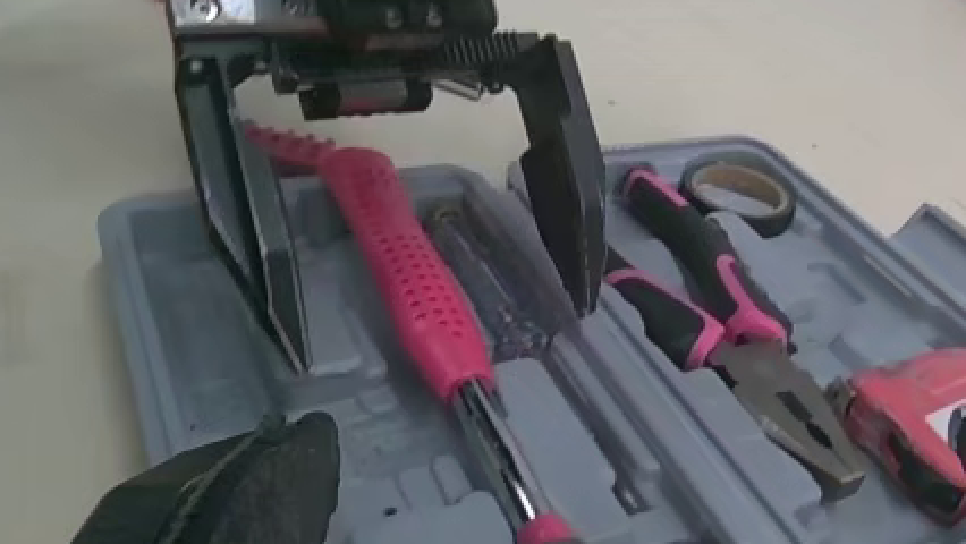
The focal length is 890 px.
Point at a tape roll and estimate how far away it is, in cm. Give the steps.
Pixel: (738, 189)
Opposite edges: (685, 171), (793, 212)
Apparent size = √((793 − 685)² + (212 − 171)²) = 116 px
Physical size ≈ 4.3 cm
Distance = focal length × physical size ÷ apparent size = 890 × 4.3 ÷ 116 = 33.0 cm
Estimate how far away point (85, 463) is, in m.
0.21
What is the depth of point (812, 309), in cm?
29.3
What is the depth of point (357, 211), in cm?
25.7
